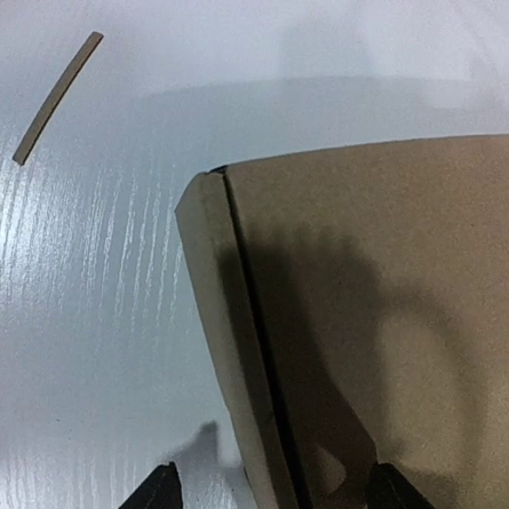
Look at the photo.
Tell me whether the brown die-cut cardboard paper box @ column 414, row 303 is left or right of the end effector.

right

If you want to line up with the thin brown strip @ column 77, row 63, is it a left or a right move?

left

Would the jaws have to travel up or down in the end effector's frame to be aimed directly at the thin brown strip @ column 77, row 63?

up

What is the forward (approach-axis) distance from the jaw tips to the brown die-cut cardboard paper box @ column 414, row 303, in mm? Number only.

20

